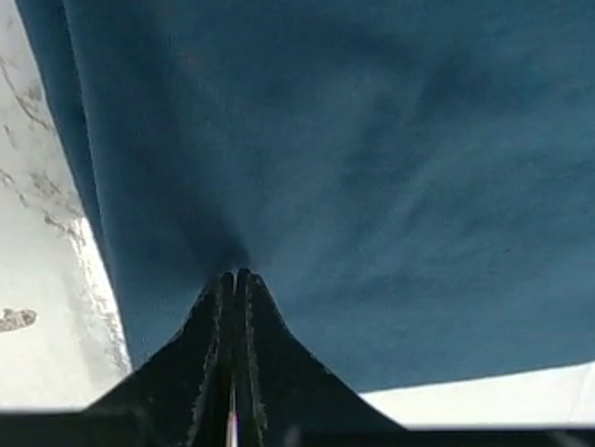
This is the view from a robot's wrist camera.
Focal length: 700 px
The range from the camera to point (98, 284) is 16.8 cm.
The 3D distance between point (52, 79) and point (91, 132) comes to 1.2 cm.
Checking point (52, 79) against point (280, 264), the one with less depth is point (52, 79).
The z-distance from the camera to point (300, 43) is 13.1 cm.
